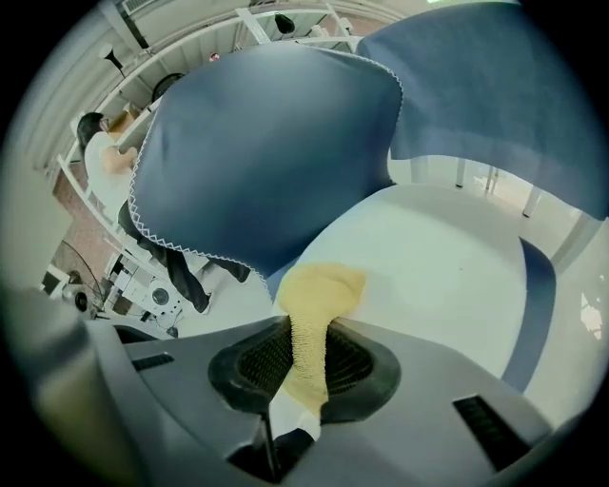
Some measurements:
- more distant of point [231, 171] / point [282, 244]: point [282, 244]
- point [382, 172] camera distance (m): 0.277
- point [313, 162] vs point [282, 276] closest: point [313, 162]
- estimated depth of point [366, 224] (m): 0.232
